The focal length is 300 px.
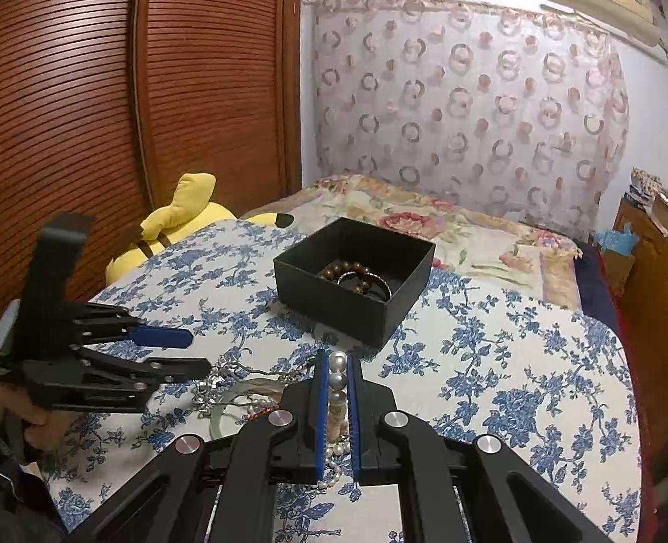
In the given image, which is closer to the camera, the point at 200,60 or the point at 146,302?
the point at 146,302

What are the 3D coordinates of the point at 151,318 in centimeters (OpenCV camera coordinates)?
(-21.6, 5.3, 30.3)

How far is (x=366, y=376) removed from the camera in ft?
0.799

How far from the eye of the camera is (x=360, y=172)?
7.305 feet

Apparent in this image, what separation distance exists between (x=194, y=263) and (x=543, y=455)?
46.9 cm

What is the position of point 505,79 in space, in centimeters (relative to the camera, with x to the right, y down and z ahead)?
(108.9, -124.8, 138.6)

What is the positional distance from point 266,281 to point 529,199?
200.9cm

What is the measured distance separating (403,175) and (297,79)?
1075mm

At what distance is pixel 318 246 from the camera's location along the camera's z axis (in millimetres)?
353

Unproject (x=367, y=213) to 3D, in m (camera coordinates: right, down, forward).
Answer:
(0.144, -0.250, 1.257)

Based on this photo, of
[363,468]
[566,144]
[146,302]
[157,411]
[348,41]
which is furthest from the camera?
[348,41]

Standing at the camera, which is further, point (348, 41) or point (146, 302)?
point (348, 41)

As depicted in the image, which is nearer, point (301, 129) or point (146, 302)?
point (146, 302)

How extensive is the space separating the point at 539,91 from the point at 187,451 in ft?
7.191

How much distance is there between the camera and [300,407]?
0.284 ft

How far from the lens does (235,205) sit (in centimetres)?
119.3

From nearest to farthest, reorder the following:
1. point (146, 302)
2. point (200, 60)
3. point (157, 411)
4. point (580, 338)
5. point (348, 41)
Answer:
point (157, 411) → point (580, 338) → point (146, 302) → point (200, 60) → point (348, 41)

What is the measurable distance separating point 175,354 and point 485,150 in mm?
2058

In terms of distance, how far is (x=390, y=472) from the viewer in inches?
2.49

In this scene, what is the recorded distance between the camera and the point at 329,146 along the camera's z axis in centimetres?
223.4

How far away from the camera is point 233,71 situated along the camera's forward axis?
92.6 centimetres

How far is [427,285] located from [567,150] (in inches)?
75.66

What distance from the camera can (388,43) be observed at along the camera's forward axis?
161.1 centimetres
